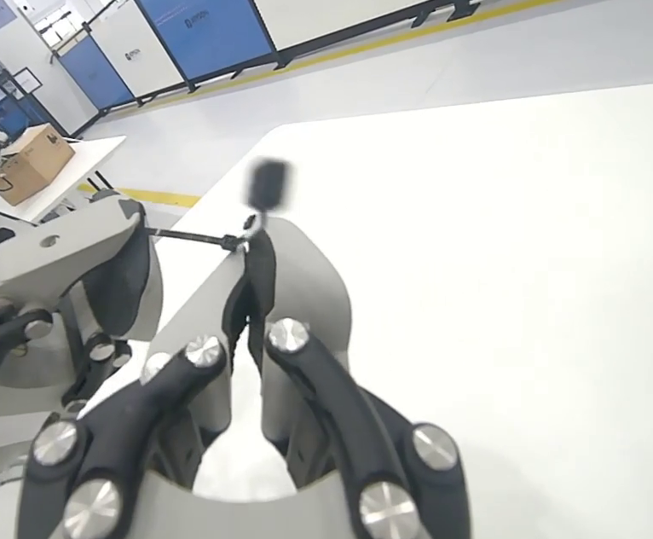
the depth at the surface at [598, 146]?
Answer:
0.362 metres
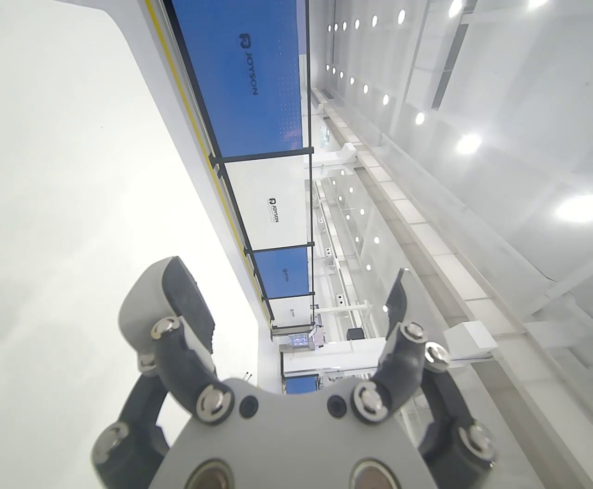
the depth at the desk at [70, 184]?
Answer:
0.186 metres
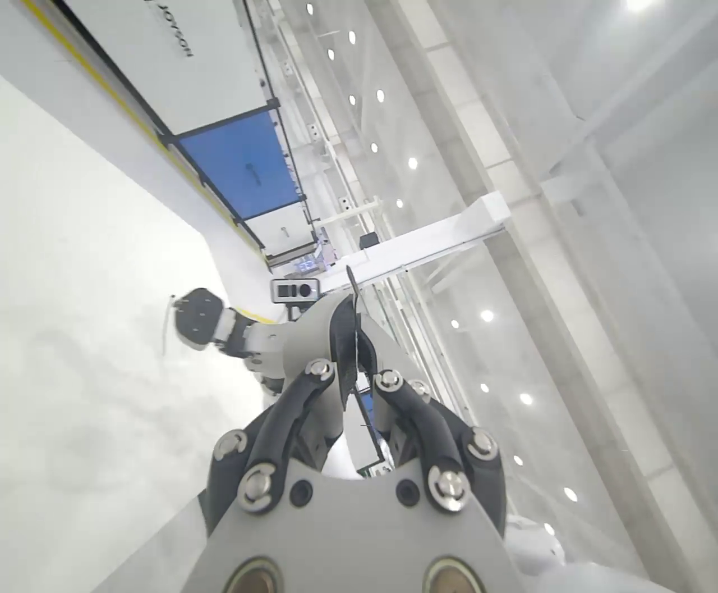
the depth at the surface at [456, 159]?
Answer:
3.224 metres
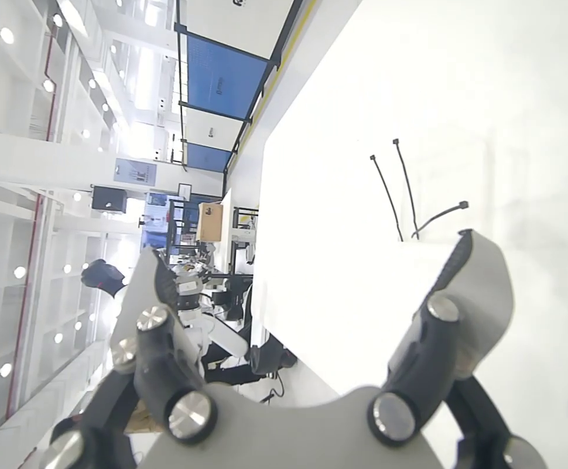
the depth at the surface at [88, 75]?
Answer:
4.764 metres
